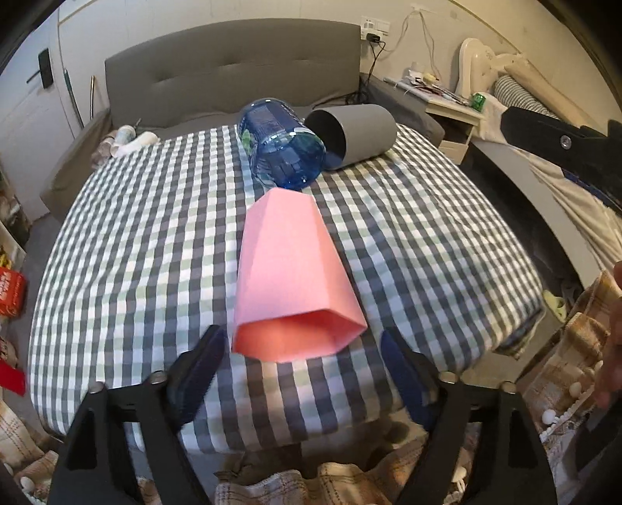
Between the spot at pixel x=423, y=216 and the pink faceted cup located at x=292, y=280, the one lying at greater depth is the spot at pixel x=423, y=216.
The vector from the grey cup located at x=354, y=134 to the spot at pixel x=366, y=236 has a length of eleven centimetres.
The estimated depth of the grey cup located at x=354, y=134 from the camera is twenty-one centimetres.
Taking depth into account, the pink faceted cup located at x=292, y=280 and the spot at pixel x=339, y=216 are twelve centimetres apart.
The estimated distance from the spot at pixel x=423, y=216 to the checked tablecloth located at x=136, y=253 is twenty-eight centimetres.
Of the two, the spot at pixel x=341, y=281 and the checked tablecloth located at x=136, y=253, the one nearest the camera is the spot at pixel x=341, y=281.
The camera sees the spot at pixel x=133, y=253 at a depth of eighteen centimetres.
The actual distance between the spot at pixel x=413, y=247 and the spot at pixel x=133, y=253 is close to twenty-six centimetres.
